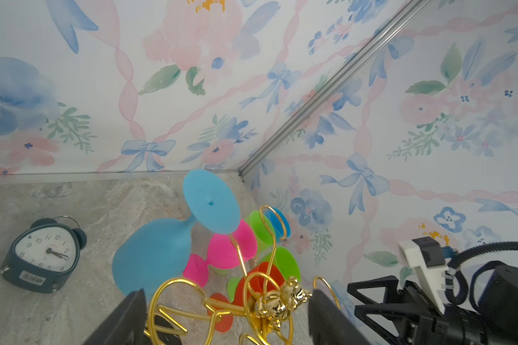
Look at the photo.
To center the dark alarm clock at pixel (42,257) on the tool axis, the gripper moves 0.258 m to the left and 0.170 m down.
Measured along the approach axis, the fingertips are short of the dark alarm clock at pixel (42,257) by 0.190 m.
